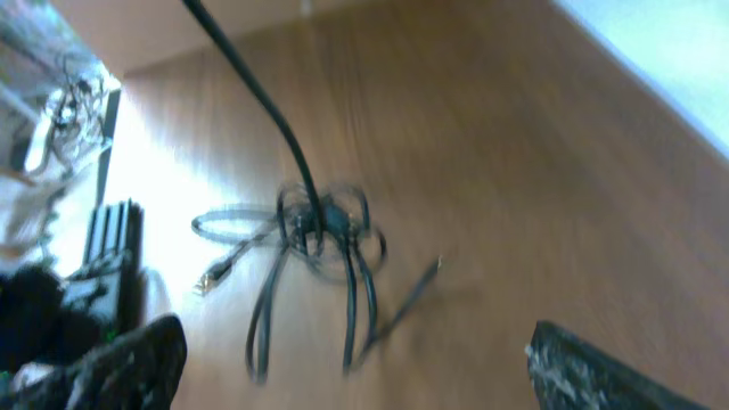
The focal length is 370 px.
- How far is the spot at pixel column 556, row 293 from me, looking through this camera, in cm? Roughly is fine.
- Maybe 39 cm.
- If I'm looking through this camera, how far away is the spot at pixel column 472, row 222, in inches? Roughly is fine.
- Approximately 18 in.
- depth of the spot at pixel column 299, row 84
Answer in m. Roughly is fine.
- Approximately 0.63 m.
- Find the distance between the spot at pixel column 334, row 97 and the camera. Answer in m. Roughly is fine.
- That's 0.60 m.
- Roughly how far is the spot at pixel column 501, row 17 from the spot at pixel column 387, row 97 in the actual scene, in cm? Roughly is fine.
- About 27 cm, straight-line.
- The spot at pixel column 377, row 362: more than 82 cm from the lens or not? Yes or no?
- no
